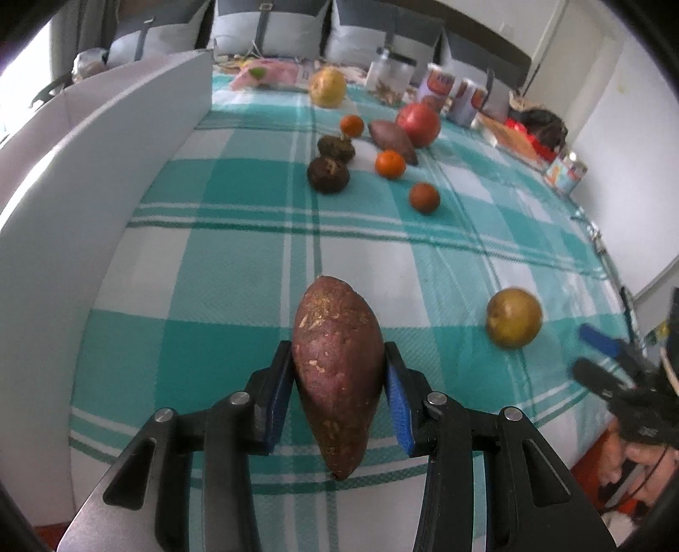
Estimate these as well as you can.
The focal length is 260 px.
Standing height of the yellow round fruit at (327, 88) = 0.060 meters.
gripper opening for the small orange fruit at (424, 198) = 0.031 meters.
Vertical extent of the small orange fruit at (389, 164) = 0.024 meters.
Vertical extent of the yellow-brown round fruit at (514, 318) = 0.043 meters.
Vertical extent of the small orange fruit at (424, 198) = 0.024 meters.
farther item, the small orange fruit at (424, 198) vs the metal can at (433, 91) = The metal can.
